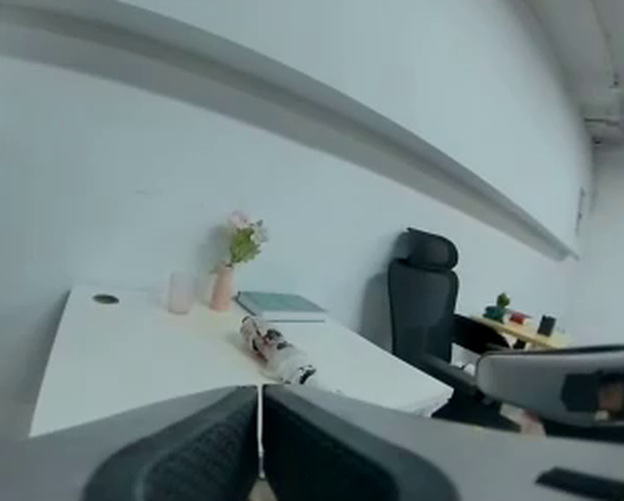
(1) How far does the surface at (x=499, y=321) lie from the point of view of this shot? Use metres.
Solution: 1.974 meters
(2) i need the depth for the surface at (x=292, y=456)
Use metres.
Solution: 0.092 meters
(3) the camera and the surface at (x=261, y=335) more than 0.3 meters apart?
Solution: yes
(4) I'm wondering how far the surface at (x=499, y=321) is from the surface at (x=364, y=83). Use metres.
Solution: 1.791 meters
